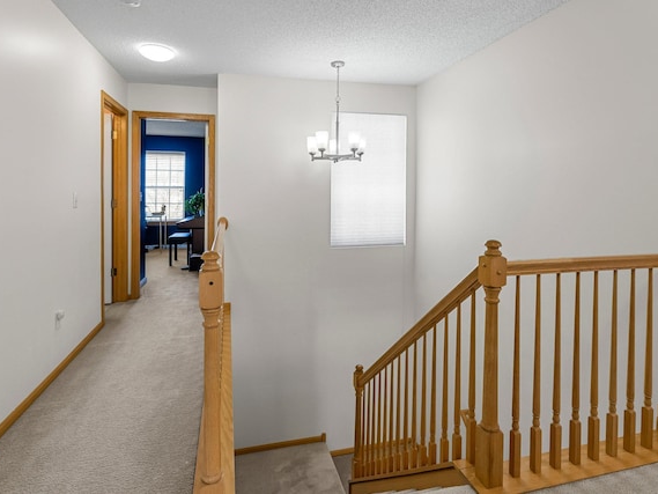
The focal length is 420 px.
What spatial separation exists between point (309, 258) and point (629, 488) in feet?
11.5

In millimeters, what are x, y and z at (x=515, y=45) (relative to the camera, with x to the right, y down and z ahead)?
(1456, -1577, 3353)

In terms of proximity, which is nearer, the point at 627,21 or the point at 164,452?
the point at 164,452

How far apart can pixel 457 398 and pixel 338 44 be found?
115 inches

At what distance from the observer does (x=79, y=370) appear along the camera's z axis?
9.61 feet

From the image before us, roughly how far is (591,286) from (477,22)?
6.66 ft

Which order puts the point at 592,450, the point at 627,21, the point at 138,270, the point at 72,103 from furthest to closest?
the point at 138,270
the point at 72,103
the point at 627,21
the point at 592,450

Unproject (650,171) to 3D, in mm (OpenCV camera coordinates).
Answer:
(1736, -406, 2333)

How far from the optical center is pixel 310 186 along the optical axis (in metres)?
4.77

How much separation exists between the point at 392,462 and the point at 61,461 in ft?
6.64

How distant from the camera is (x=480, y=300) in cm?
389

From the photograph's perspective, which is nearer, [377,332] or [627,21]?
[627,21]

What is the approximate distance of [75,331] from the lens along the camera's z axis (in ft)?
10.6

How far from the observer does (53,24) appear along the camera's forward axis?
2807 mm

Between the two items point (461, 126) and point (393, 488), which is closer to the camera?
point (393, 488)

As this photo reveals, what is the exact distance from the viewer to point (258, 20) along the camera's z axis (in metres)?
3.09

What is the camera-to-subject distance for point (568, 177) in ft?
9.50

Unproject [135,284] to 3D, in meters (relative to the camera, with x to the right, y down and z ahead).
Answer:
(-2.26, 0.43, 4.87)

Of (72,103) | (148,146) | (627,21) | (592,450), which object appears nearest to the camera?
(592,450)

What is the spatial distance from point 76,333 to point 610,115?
3991mm

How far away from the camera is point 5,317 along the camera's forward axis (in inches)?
87.1

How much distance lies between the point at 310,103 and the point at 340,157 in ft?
3.29

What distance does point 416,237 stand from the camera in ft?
16.6
